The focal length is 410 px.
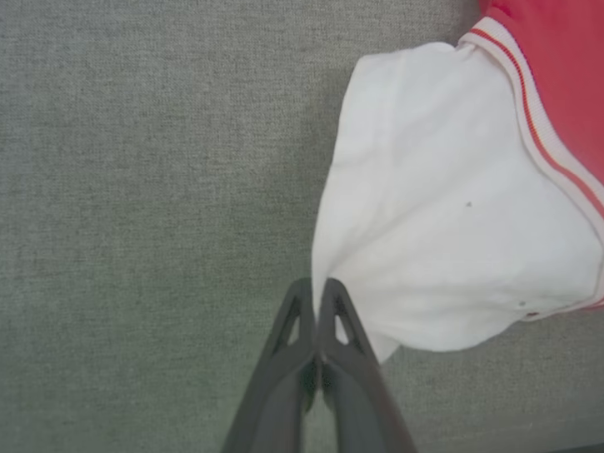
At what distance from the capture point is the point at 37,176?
16.3 centimetres

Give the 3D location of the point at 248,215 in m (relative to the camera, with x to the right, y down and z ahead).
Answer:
(-0.022, -0.005, 0.168)

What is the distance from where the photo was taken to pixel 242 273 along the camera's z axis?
0.17 meters

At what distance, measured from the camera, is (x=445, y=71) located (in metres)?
0.16

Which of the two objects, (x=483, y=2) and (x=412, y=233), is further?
(x=483, y=2)

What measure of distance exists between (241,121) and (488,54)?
107mm

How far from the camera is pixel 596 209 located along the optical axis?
15.5 centimetres

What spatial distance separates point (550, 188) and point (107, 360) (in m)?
0.19

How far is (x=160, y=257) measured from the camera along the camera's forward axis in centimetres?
16.4

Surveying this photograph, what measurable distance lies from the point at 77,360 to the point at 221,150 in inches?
3.92

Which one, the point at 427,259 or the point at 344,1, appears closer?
the point at 427,259

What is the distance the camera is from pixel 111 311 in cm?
16.3

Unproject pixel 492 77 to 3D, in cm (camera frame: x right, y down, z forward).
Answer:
(7.8, -6.1, 16.3)

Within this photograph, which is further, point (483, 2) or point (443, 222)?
point (483, 2)

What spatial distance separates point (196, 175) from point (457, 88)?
10.9cm

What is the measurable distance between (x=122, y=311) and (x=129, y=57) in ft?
0.34

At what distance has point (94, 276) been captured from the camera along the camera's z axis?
16.3 centimetres

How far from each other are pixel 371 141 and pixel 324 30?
0.220 feet

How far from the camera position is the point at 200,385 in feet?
0.54

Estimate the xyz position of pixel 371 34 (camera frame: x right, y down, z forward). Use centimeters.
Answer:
(3.0, -8.5, 17.8)

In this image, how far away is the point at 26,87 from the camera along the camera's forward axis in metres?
0.17
